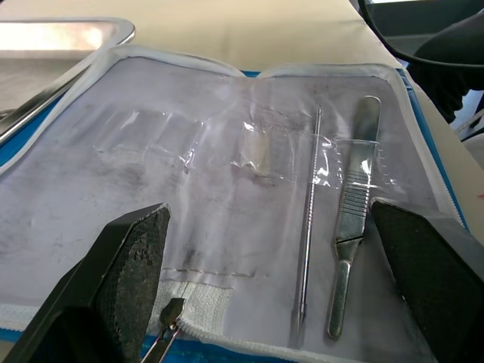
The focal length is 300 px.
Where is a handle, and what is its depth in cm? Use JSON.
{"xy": [335, 328], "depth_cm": 7.9}
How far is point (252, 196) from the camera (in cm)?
11.0
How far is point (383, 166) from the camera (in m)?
0.114
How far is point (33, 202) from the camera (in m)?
0.111
